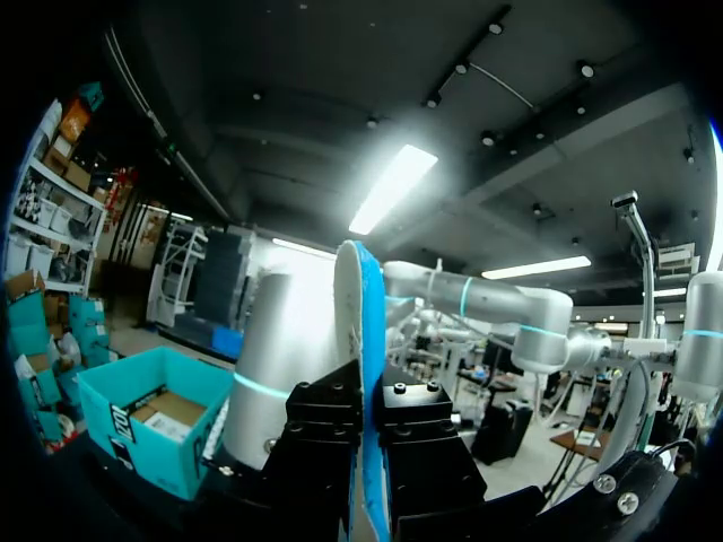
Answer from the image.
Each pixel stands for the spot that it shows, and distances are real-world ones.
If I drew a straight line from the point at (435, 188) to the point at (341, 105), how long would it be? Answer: 1.52 meters
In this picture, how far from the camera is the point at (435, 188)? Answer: 2.76 meters
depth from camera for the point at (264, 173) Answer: 3.16 meters
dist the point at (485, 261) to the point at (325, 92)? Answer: 4.15 meters
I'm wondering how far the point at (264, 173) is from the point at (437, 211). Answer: 2.60 meters
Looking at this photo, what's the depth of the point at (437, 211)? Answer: 2.96 meters
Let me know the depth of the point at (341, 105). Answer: 1.82 meters
